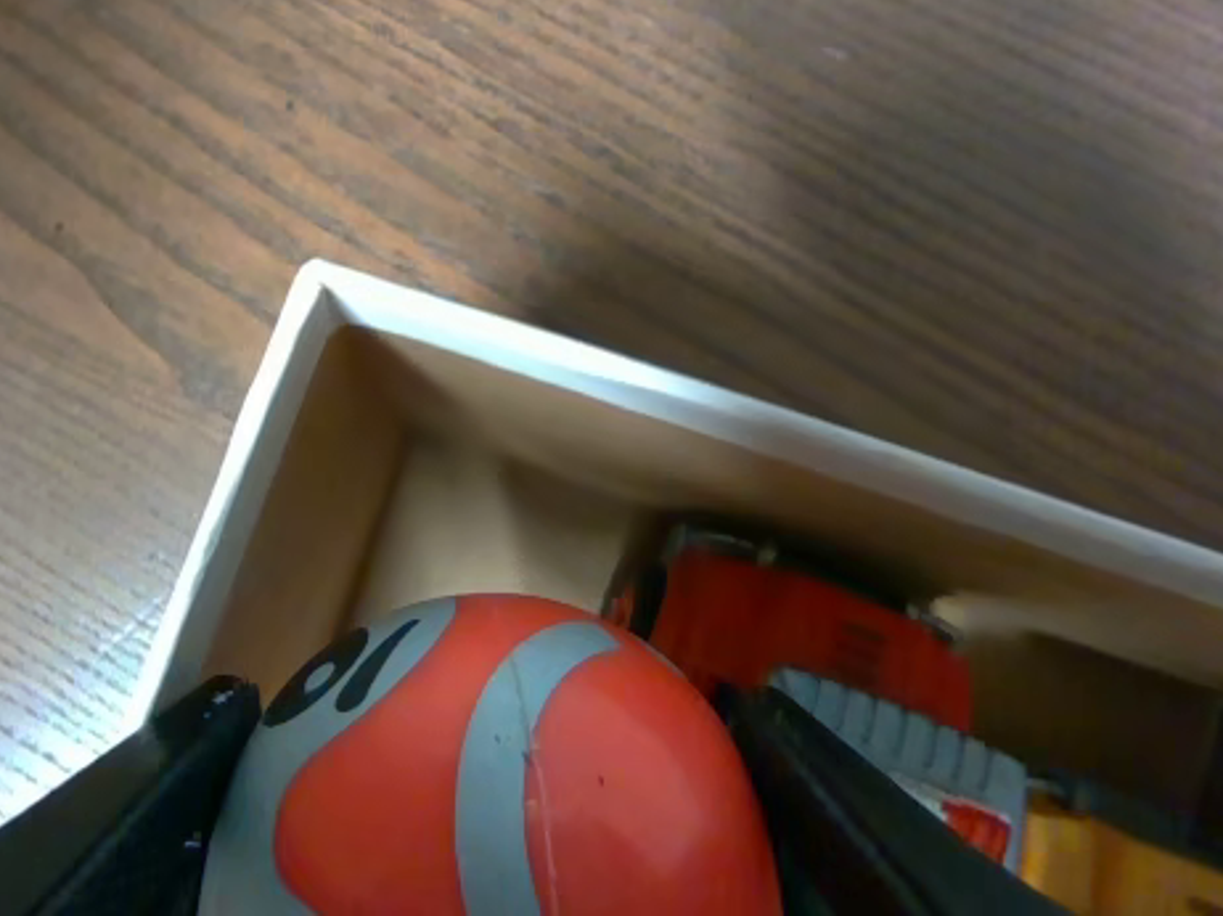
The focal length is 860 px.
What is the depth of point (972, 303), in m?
0.193
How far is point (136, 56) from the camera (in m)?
0.201
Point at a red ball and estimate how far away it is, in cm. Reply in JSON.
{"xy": [488, 771], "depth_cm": 7.1}
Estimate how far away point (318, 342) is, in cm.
9.6
